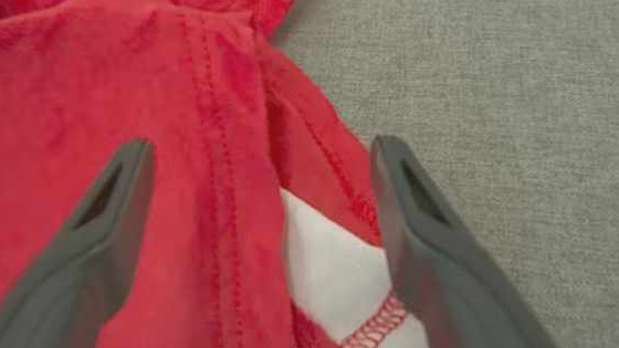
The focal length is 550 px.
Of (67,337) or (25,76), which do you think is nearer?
(67,337)

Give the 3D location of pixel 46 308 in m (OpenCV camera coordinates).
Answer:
(-0.035, 0.018, 0.071)

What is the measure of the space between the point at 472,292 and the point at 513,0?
0.134 meters

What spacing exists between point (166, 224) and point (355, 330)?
0.180 feet

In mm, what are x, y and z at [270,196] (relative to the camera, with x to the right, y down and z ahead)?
(-10, 5, 137)

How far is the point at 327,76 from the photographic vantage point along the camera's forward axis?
0.582 feet

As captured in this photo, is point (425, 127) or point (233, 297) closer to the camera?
point (233, 297)

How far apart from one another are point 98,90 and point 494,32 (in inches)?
4.83

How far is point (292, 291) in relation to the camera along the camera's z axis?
138 mm

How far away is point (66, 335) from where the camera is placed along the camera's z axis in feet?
0.232

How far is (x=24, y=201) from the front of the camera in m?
0.149

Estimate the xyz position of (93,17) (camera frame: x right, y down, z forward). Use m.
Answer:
(-0.057, -0.042, 0.138)

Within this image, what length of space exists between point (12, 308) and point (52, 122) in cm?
8.7

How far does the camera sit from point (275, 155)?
14.8 cm

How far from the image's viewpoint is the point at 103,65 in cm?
14.1

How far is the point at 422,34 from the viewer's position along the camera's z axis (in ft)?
0.585

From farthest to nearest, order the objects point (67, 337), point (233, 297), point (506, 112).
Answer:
1. point (506, 112)
2. point (233, 297)
3. point (67, 337)

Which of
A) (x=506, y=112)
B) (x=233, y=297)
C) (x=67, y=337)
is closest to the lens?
(x=67, y=337)

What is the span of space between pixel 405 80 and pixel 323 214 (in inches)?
2.17

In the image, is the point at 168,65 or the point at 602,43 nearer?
the point at 168,65

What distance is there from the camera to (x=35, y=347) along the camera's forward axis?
67 millimetres

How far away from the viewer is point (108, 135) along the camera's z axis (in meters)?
0.145

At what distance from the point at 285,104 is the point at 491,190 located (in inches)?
2.43
